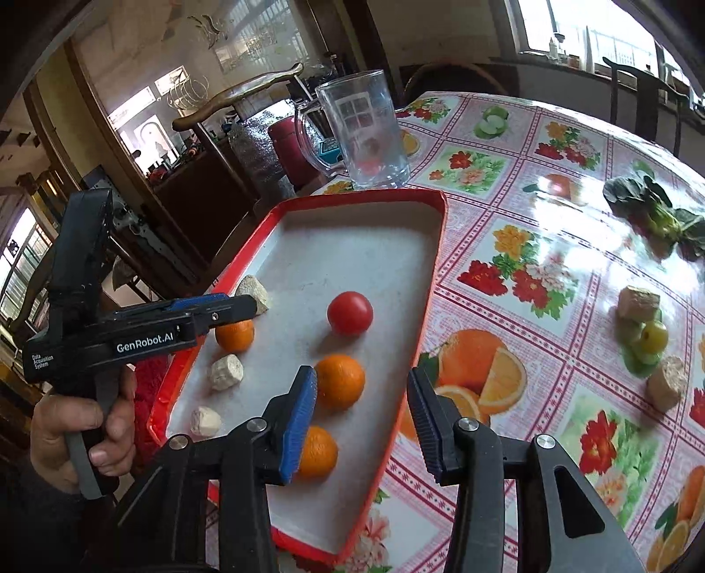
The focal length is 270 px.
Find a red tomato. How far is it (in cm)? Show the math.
Pixel: (349, 313)
Edges: (333, 331), (366, 298)
Apparent size = √((366 - 333)² + (331 - 298)²) = 47 px
Physical size ≈ 3.3 cm
Depth = focal length · physical size / apparent size = 270 · 3.3 / 47 = 19.0 cm
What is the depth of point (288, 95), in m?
0.644
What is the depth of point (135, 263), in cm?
57.4
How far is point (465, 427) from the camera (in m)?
0.074
